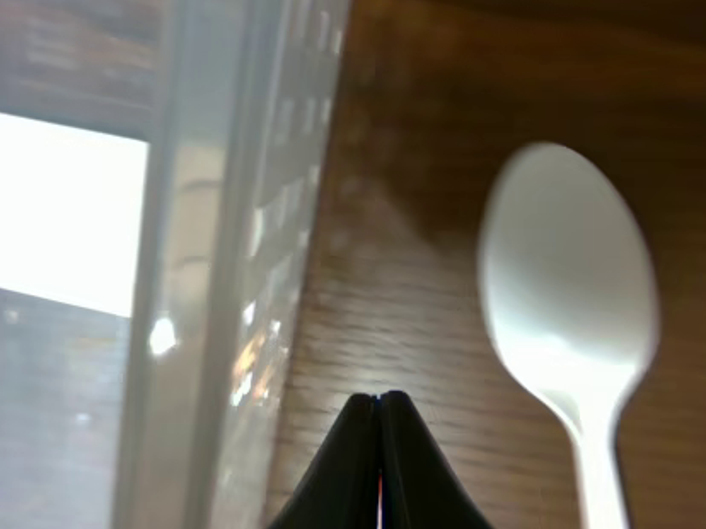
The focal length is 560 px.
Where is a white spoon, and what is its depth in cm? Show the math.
Position in the image: (570, 306)
Edge pixels: (499, 356), (658, 330)
Apparent span = √((658 − 499)² + (356 − 330)²) = 161 px
True span ≈ 3.7 cm
Distance from the camera = focal length × true span / apparent span = 560 × 3.7 / 161 = 12.9 cm
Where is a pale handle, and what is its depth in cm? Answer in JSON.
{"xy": [601, 476], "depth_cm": 14.0}
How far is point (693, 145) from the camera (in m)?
0.119
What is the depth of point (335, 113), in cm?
12.5
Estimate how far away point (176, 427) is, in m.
0.149
